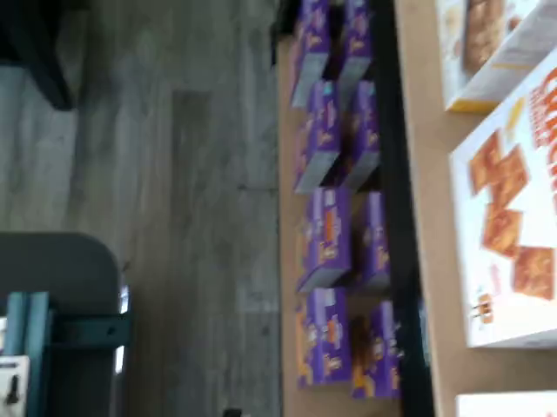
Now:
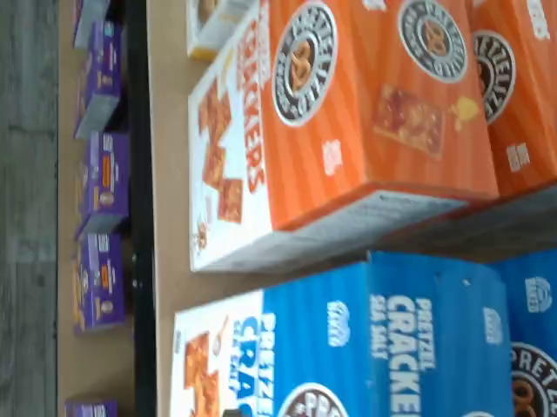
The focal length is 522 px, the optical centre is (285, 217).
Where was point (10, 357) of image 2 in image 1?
[240, 404]
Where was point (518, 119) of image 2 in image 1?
out of view
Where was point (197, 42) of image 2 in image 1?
[461, 94]
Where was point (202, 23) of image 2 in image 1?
[469, 74]
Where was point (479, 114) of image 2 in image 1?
out of view
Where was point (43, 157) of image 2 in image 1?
[266, 213]
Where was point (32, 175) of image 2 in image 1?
[257, 230]
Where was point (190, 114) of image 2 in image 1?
[454, 172]
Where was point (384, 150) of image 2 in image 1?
out of view
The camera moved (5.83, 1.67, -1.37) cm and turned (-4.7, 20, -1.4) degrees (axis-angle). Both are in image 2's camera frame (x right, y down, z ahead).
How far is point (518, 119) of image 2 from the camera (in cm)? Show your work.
Match in image 1: out of view, so can't triangulate
Depth by eye ≈ 27.6 cm
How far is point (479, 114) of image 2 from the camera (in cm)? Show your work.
Match in image 1: out of view, so can't triangulate
Depth by eye ≈ 23.3 cm
